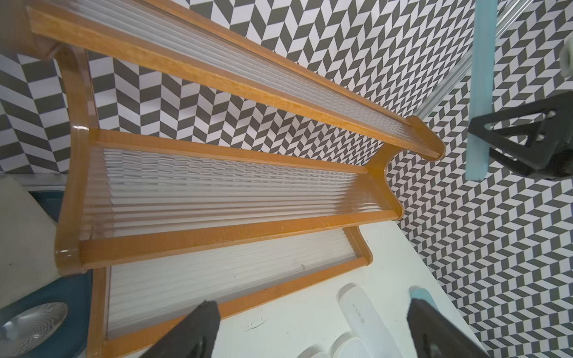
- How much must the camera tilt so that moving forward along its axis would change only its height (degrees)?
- Roughly 50 degrees
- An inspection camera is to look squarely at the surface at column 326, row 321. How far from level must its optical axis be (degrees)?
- Roughly 90 degrees
